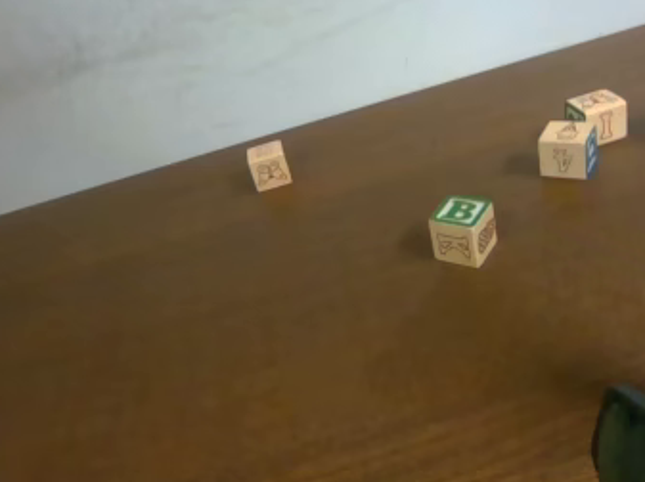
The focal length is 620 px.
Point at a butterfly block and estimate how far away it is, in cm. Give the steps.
Pixel: (460, 222)
Endpoints: (463, 197), (463, 262)
Apparent span = 262 − 197 = 65 px
Actual span ≈ 4.0 cm
Distance = focal length × actual span / apparent span = 620 × 4.0 / 65 = 38.2 cm
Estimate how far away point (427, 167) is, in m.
0.496
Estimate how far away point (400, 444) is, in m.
0.289
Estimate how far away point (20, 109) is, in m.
0.595
